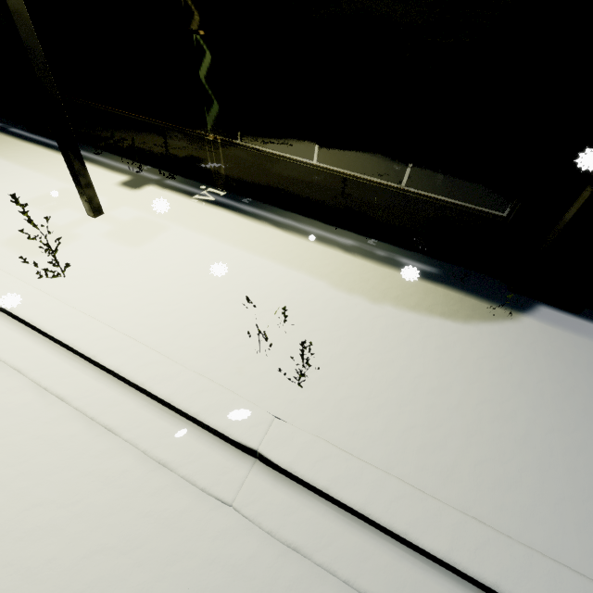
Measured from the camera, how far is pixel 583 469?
2715mm

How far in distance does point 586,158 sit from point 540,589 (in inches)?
116

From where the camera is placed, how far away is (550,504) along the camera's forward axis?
248 cm

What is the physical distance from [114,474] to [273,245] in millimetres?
3482

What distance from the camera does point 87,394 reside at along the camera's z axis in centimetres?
295

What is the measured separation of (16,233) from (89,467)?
3.80m

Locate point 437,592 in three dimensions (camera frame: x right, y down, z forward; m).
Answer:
(1.03, 2.15, 2.15)

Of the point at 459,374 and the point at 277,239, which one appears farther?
the point at 277,239

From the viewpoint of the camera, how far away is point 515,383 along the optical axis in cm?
333

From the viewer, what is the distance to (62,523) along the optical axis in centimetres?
228

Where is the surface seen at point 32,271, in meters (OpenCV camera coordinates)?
(-3.40, -0.32, 3.83)

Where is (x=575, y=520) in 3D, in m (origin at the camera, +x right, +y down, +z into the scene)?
(2.28, 1.82, 2.42)

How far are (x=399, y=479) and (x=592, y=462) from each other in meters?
1.91

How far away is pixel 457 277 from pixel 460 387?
2.07m

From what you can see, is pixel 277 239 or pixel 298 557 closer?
pixel 298 557

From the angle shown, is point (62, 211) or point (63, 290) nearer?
point (63, 290)

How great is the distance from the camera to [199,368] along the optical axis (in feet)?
10.0

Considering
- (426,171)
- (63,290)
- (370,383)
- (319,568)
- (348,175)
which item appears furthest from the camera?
(348,175)

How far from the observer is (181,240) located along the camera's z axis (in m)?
4.64

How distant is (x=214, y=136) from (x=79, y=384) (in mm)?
4621

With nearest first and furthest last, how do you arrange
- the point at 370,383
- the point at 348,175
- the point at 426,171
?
1. the point at 370,383
2. the point at 426,171
3. the point at 348,175

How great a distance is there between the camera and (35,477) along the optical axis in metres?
2.47

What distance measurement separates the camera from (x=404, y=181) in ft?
14.9
